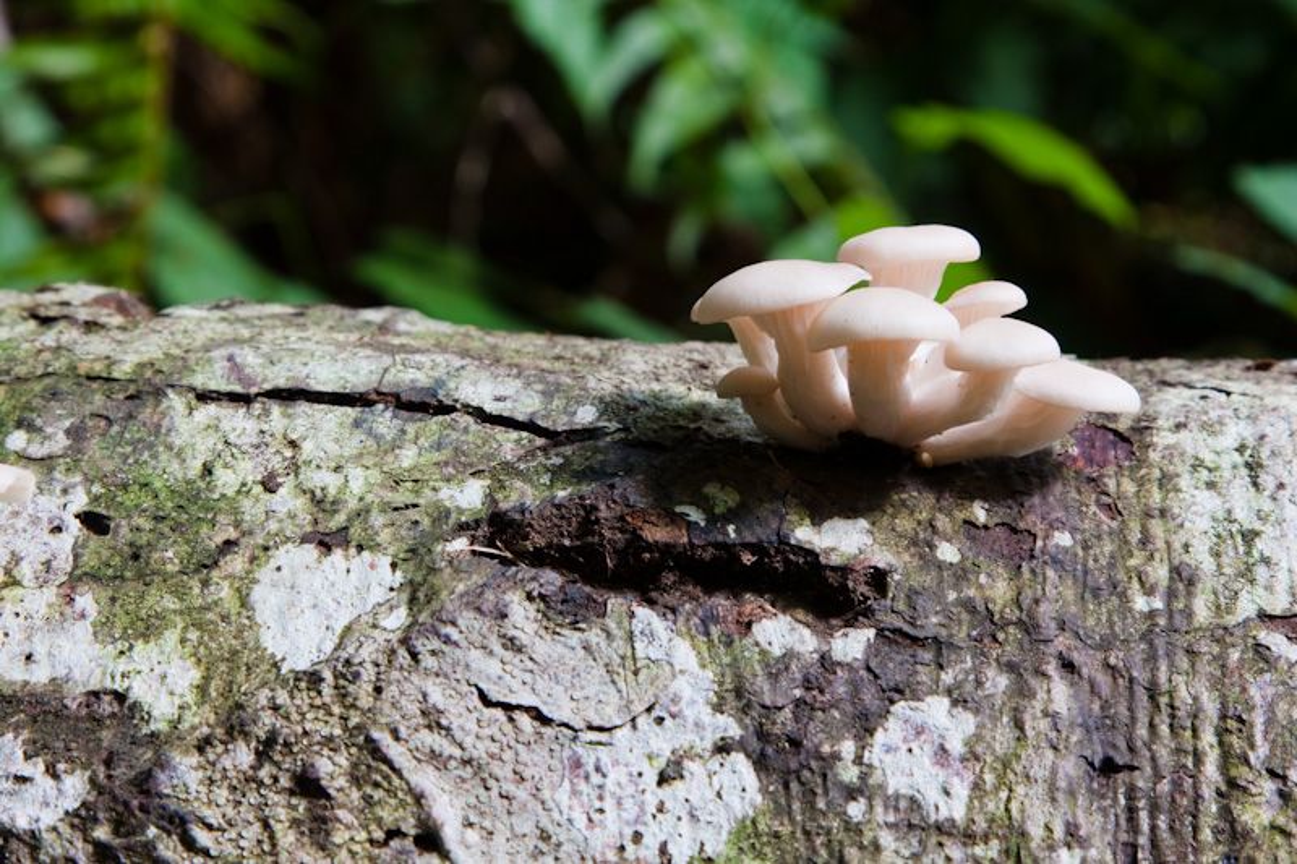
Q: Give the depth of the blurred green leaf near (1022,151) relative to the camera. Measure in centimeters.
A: About 38.0 centimetres from the camera.
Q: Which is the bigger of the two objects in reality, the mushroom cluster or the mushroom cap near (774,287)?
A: I think the mushroom cluster.
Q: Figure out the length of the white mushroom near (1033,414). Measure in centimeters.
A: close to 3.8 centimetres
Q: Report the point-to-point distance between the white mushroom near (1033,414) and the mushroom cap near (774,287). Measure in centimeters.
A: ~5.5 centimetres
